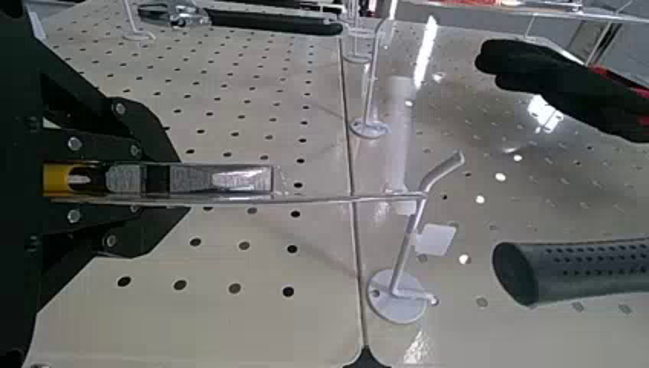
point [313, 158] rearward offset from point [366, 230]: 2.0 inches
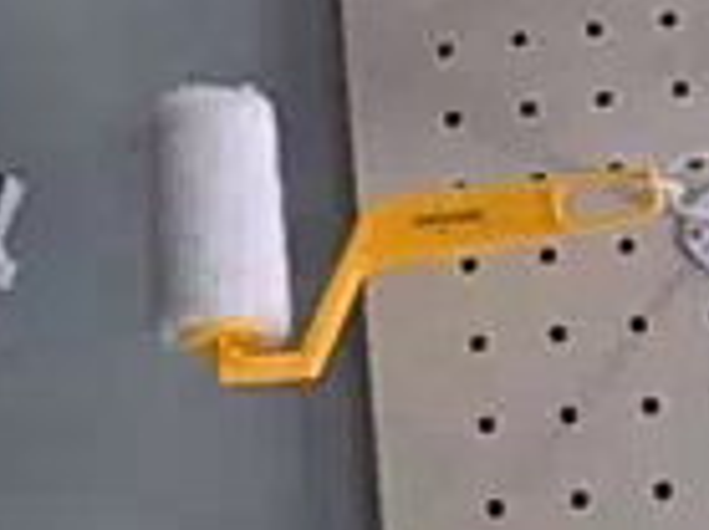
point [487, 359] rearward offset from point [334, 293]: 2.5 inches
